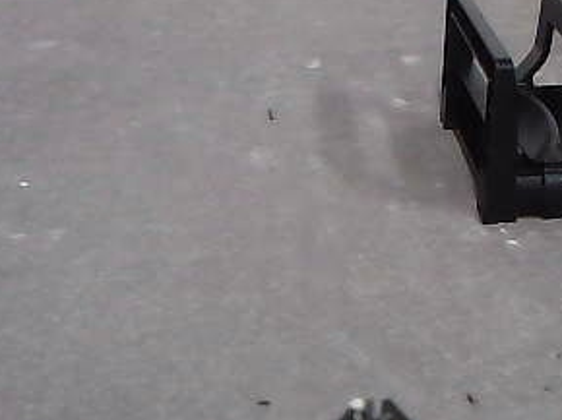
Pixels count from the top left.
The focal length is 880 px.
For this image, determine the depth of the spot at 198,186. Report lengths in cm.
Looks like 44.6 centimetres.
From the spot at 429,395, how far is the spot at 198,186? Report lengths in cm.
I get 18.6 centimetres.
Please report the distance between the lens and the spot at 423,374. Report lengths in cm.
The depth is 31.3 centimetres.
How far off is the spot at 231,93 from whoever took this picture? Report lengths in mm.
It's 548 millimetres away.
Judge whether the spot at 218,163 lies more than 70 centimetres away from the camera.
no
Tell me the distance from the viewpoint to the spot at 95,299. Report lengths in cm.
Somewhere near 36.7 centimetres.
